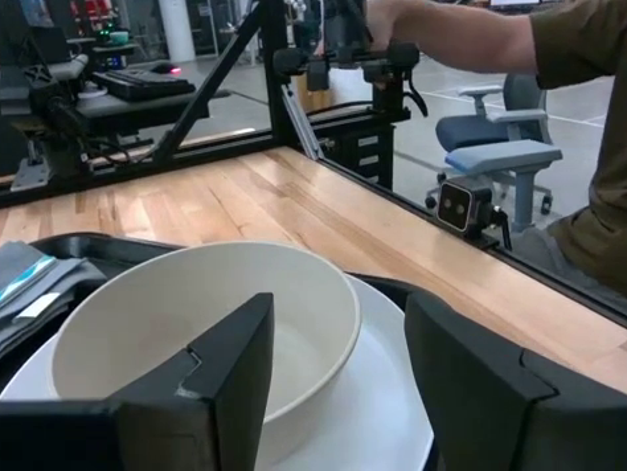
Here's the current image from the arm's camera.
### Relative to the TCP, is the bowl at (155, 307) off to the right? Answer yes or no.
no

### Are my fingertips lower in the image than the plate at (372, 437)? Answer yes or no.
No.

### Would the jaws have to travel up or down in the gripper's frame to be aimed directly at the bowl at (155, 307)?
It's down.

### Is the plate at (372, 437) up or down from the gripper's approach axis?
It's down in the gripper's frame.

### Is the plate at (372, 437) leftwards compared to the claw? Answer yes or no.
no

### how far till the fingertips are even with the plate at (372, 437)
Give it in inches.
Still 3.8 inches.

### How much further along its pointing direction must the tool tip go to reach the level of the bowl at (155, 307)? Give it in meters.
About 0.178 meters along the axis.

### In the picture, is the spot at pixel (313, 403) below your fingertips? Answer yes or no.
Yes.

